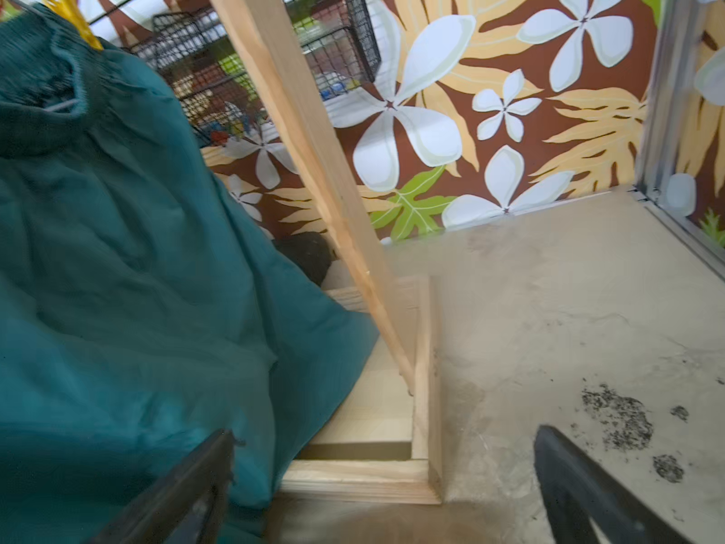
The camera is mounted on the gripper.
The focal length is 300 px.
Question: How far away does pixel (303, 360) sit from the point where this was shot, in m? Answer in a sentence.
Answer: Relative to the camera, pixel (303, 360) sits at a depth of 0.404 m.

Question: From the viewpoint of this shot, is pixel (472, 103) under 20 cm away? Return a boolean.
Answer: False

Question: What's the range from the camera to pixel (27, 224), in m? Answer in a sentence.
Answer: Pixel (27, 224) has a depth from the camera of 0.226 m.

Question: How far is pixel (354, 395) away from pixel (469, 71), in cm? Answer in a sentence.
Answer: Going straight from pixel (354, 395) to pixel (469, 71) covers 44.7 cm.

